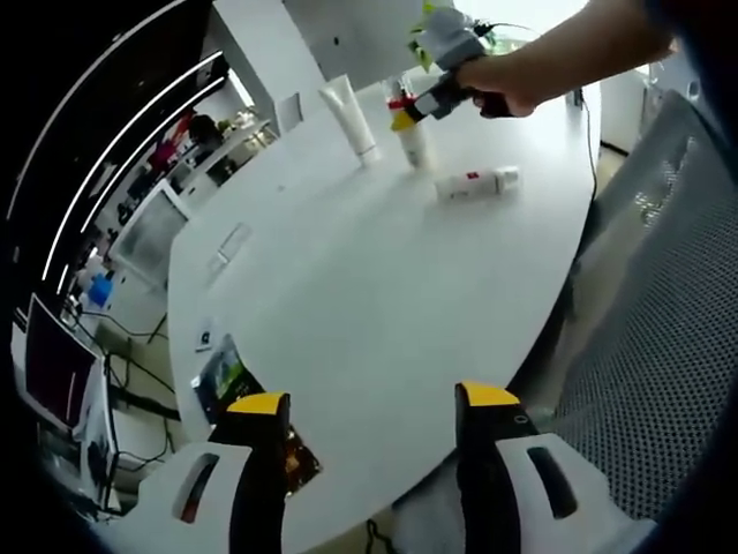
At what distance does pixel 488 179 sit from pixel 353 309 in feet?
0.764

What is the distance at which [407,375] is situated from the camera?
0.206 m

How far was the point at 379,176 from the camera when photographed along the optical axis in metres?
0.403

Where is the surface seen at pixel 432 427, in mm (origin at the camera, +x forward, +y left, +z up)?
(171, -49, -125)

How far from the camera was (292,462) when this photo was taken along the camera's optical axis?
0.186 m

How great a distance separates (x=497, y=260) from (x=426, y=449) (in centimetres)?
19.6

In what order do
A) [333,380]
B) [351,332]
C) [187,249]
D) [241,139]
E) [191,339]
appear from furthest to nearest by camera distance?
[241,139] → [187,249] → [191,339] → [351,332] → [333,380]

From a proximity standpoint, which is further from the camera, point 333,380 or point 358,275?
point 358,275

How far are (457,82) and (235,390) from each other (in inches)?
17.82

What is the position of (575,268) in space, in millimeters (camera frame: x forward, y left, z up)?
(196, -217, 9)

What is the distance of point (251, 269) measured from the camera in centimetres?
38.6

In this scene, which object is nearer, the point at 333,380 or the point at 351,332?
the point at 333,380

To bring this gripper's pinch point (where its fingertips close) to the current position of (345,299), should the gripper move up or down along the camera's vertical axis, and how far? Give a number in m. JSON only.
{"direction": "up", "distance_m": 0.025}

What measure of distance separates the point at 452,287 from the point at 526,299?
0.252 feet

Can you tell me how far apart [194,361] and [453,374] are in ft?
1.310

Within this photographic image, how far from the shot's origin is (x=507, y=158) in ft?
1.049

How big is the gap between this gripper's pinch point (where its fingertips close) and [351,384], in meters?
0.109

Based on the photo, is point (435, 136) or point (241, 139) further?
point (241, 139)

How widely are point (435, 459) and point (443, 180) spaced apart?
309mm

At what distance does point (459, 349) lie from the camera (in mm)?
201

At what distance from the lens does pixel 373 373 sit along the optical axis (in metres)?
0.218

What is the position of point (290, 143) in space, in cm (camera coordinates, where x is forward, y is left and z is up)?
(78.5, 31.4, 50.0)

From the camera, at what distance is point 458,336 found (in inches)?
8.21

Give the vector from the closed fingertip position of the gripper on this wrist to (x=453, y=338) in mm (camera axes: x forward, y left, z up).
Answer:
(85, -75, -6)

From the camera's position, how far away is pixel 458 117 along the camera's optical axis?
0.461 m

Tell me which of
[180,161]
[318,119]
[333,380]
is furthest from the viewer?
[180,161]

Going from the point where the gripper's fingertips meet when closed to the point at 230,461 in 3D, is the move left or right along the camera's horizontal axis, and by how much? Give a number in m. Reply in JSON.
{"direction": "left", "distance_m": 0.041}
